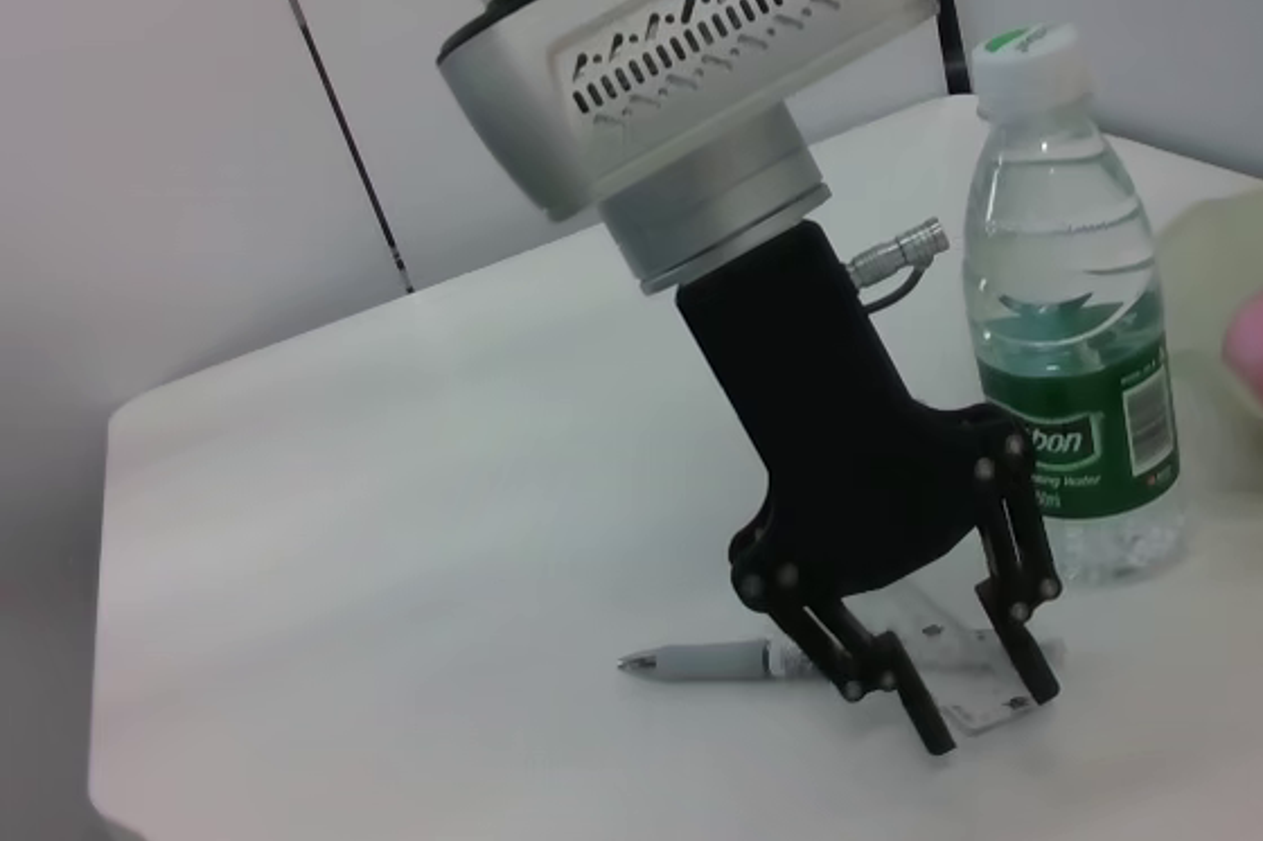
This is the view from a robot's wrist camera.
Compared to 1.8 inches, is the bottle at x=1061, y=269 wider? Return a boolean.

true

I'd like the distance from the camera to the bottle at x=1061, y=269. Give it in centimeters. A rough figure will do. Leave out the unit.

41

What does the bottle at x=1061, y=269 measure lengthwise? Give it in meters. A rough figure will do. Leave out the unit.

0.18

